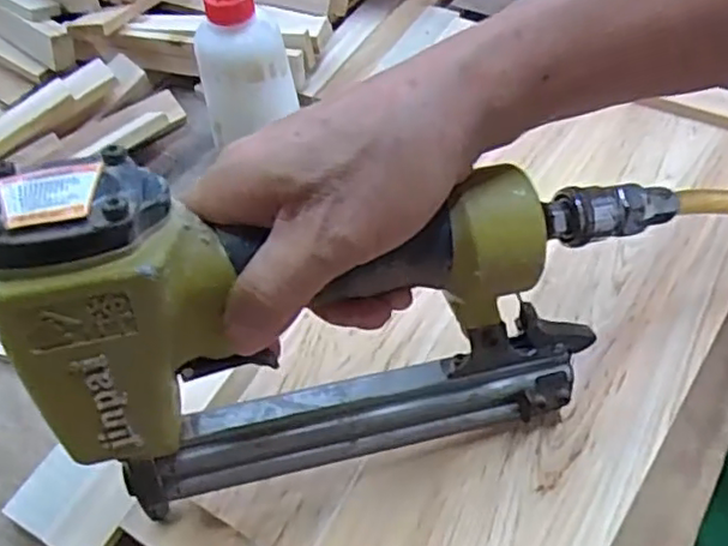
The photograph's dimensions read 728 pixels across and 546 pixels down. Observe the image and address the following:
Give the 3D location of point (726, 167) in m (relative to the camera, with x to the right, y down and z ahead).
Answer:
(0.225, -0.066, 0.459)

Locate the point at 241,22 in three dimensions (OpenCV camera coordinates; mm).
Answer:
(-73, -149, 425)

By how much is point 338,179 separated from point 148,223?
0.205ft

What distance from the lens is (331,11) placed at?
0.578 metres

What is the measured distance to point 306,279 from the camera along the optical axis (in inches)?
9.14

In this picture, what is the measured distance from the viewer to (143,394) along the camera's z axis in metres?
0.248

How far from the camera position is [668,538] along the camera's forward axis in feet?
1.090

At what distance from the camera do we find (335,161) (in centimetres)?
22.6

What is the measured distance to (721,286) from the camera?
1.289 ft

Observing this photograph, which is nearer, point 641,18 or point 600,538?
point 641,18

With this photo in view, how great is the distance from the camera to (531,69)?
0.238 metres

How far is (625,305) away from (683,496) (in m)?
0.103

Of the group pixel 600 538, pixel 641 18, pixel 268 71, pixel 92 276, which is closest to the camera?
pixel 92 276

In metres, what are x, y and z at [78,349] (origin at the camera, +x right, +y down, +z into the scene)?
(-0.091, 0.024, 0.227)

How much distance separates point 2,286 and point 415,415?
0.608 feet

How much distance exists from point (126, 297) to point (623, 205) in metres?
0.191

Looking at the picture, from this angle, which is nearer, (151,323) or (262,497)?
(151,323)

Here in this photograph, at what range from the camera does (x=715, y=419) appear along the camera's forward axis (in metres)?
0.364

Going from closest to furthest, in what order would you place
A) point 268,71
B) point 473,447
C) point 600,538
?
point 600,538 < point 473,447 < point 268,71

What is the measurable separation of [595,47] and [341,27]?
35.9 cm

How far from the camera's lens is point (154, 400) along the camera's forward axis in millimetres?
252

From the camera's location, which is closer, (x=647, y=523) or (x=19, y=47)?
(x=647, y=523)

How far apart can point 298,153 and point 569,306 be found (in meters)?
0.226
